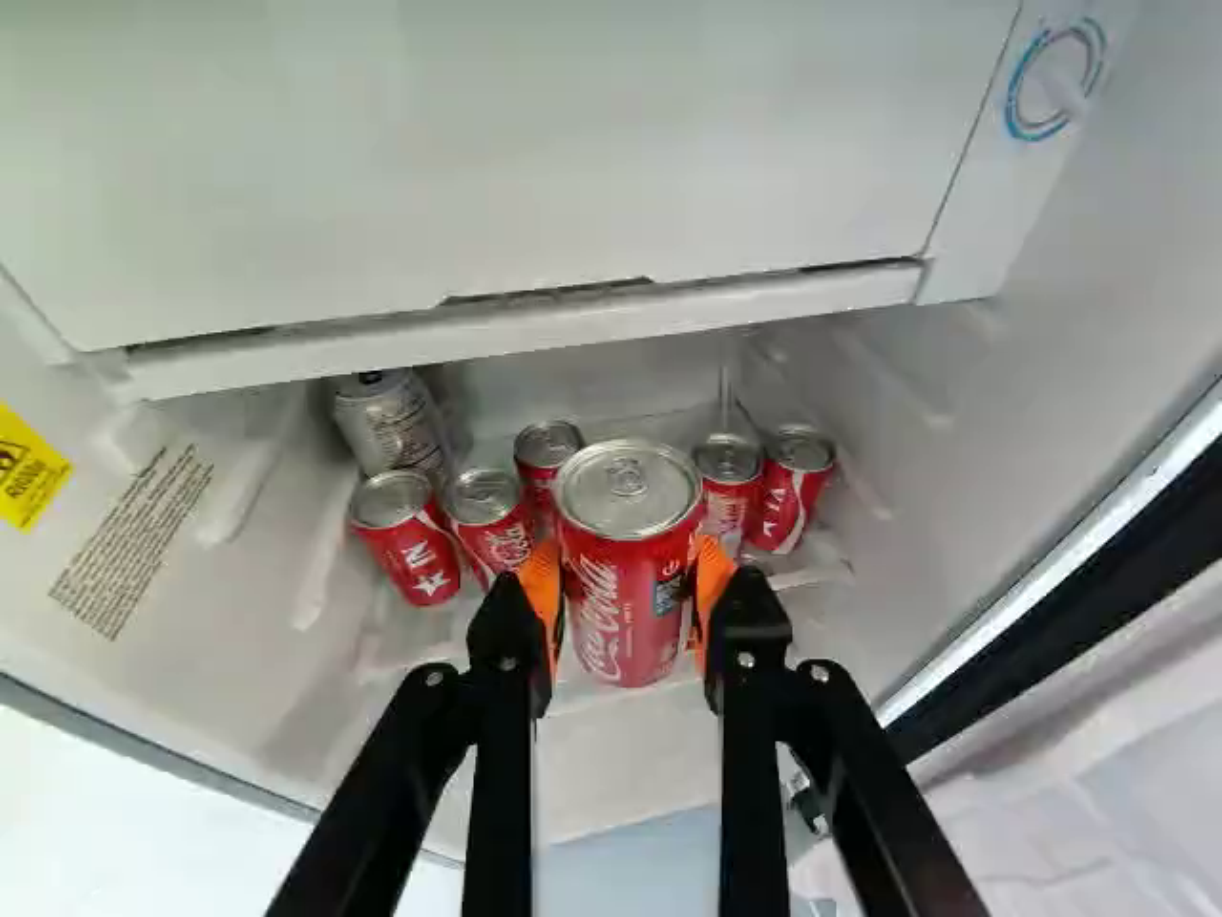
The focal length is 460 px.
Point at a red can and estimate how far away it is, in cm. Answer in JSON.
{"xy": [799, 457], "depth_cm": 33.8}
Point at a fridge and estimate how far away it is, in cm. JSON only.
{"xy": [923, 234], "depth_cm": 19.3}
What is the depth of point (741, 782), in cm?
9.6
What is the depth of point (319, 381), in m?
0.331
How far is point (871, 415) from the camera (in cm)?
32.5
